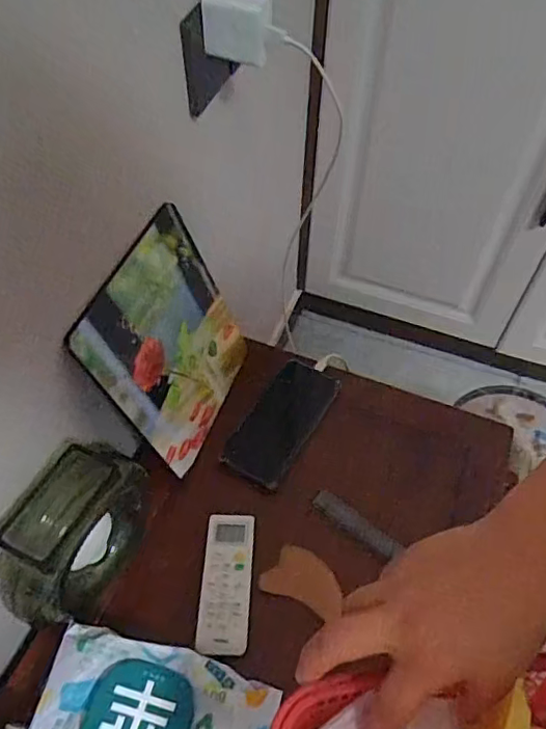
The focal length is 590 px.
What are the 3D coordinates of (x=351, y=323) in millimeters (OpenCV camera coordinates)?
(211, -110, 1559)

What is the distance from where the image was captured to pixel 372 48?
2.523 feet

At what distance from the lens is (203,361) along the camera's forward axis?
694 millimetres

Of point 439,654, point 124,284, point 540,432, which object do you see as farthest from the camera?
point 540,432

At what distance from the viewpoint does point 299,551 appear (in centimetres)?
62.6

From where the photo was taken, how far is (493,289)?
123.6 cm

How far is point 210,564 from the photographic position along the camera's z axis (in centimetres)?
60.5

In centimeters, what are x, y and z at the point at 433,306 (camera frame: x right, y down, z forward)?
(37.5, -13.5, 135.0)

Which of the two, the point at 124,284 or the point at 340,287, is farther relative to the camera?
the point at 340,287

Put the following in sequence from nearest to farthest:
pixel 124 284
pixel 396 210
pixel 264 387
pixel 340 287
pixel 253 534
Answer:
pixel 124 284 < pixel 253 534 < pixel 264 387 < pixel 396 210 < pixel 340 287

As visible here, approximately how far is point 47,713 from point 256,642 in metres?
0.183

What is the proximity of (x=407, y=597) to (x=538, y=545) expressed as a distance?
0.074m

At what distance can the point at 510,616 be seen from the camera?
0.296 meters

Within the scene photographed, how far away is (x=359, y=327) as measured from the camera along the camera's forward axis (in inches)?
61.24

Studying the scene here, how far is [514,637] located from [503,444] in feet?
1.474

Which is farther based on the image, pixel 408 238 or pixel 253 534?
pixel 408 238

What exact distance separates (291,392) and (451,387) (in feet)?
2.726

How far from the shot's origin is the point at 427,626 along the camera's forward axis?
0.304 m

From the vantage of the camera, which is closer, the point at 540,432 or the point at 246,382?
the point at 246,382

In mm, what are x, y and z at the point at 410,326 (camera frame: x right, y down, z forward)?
(358, -99, 1506)

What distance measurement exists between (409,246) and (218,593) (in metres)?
0.865

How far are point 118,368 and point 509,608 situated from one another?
39.0cm

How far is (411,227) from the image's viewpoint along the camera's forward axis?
118.5 cm
